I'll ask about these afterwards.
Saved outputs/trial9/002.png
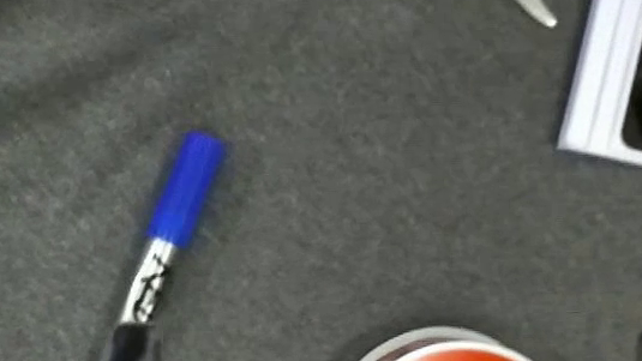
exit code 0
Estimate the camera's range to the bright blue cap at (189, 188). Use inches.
13.4

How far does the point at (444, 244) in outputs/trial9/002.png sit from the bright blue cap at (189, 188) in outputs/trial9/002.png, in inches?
4.4

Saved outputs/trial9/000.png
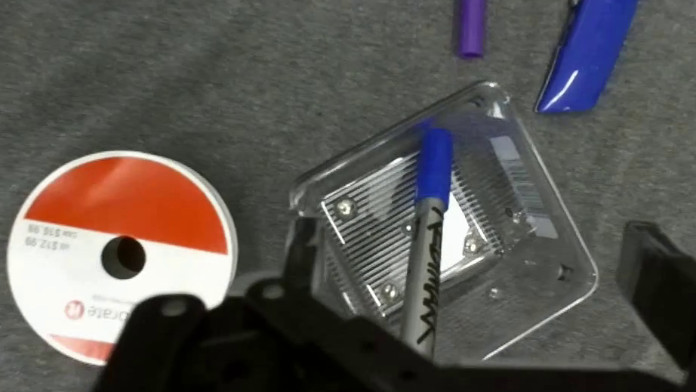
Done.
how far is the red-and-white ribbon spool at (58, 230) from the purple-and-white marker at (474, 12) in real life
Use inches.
8.9

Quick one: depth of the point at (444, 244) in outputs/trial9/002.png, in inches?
14.9

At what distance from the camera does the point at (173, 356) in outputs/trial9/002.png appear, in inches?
14.0

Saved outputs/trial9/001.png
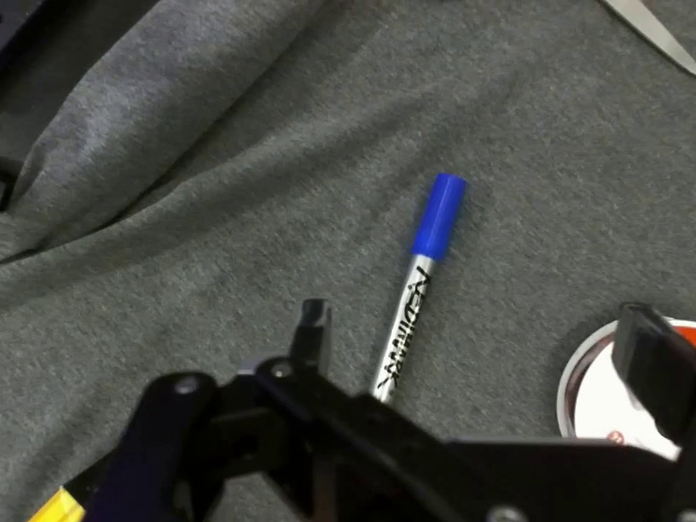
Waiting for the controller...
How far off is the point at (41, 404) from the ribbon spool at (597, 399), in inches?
11.3

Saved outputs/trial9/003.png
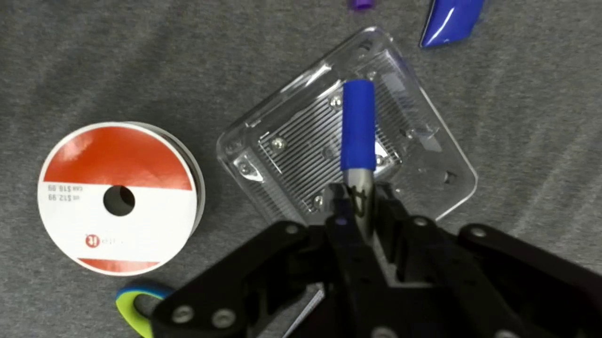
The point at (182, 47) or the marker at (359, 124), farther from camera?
point at (182, 47)

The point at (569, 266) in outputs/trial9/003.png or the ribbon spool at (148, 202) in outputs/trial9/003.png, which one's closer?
point at (569, 266) in outputs/trial9/003.png

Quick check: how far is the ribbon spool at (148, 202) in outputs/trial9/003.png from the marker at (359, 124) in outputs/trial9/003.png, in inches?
5.5

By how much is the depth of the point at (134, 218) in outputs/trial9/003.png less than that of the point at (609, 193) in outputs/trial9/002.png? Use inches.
6.8

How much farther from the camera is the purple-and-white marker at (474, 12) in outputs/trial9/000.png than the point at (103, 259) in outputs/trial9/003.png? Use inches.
2.4

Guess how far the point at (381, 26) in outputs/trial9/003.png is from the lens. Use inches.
9.1

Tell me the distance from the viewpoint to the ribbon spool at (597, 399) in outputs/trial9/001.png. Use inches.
10.1

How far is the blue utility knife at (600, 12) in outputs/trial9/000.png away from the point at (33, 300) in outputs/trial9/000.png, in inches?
12.2

